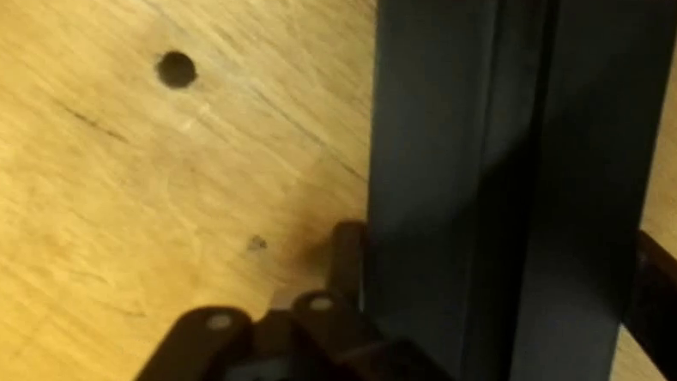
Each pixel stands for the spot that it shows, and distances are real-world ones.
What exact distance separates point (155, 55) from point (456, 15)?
2.89 inches

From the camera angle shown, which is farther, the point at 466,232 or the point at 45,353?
the point at 45,353

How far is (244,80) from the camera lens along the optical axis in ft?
0.506

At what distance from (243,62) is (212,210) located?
4.0 centimetres

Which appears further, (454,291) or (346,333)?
(454,291)

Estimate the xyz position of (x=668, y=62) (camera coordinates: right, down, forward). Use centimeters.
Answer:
(6.9, -2.7, 12.7)

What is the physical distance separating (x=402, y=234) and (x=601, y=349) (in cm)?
5.7

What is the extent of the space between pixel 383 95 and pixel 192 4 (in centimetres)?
5.1

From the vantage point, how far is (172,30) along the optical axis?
0.152 meters

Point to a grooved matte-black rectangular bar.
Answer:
(520,184)

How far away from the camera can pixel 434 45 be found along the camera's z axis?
130 millimetres

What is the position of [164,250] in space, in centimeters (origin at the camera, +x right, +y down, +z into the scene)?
(-4.7, 1.6, 17.3)

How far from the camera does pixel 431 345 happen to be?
15.2 centimetres

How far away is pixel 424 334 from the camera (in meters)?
0.152

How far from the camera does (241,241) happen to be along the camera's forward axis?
0.170 m

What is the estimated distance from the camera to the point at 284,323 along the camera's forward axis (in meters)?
0.124

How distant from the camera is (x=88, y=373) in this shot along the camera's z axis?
0.620ft

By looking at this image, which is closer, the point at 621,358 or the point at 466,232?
the point at 466,232
